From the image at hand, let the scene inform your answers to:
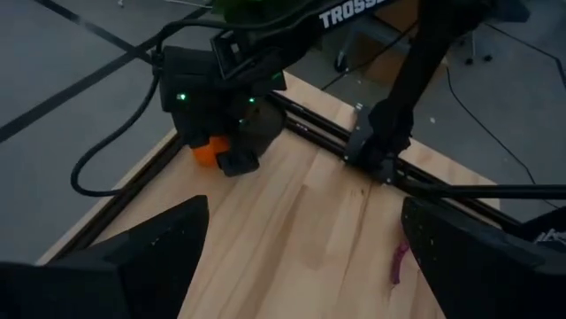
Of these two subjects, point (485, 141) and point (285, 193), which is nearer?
point (285, 193)

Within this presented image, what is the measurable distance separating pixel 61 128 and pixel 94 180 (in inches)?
14.63

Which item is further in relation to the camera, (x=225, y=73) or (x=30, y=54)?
(x=30, y=54)

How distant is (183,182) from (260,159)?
164 millimetres

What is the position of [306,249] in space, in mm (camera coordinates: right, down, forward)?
(39, 160, 525)

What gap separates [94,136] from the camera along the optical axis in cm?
148.1

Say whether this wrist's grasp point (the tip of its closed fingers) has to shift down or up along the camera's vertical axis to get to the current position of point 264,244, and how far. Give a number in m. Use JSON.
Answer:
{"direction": "down", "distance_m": 0.127}

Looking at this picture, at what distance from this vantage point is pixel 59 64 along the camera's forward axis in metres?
1.700

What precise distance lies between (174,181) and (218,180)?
81mm

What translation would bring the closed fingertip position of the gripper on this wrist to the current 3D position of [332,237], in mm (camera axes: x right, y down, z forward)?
(81, 126, 444)

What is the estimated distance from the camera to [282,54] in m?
0.313

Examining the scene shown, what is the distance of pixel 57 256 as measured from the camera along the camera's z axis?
0.404 metres

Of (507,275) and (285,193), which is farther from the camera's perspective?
(285,193)

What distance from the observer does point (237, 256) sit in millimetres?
485

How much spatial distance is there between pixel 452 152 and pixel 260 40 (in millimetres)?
2307

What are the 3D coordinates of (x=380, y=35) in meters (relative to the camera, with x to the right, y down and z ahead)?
(0.720, -0.946, 2.139)

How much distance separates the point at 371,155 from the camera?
0.637m

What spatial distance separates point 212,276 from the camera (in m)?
0.456

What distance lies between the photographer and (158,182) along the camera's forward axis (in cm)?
52.1

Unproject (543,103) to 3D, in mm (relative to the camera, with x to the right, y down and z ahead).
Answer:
(2813, -638, 3082)

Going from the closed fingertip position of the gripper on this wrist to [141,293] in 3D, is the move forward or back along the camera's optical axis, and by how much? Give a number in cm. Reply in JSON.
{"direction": "back", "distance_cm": 4.4}

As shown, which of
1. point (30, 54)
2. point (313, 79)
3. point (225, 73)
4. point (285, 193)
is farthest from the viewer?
point (313, 79)

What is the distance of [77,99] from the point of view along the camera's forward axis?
5.188 ft

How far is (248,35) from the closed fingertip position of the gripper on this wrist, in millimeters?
259

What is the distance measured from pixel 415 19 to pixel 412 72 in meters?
1.934

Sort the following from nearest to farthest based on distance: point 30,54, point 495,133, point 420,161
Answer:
point 420,161 < point 30,54 < point 495,133

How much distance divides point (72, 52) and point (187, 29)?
0.808m
